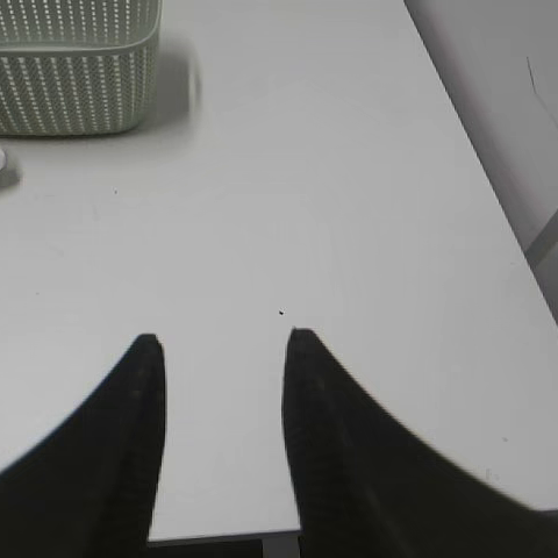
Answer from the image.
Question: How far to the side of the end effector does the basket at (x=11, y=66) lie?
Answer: 15.0 cm left

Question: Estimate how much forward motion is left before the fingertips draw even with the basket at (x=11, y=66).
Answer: 34.0 cm

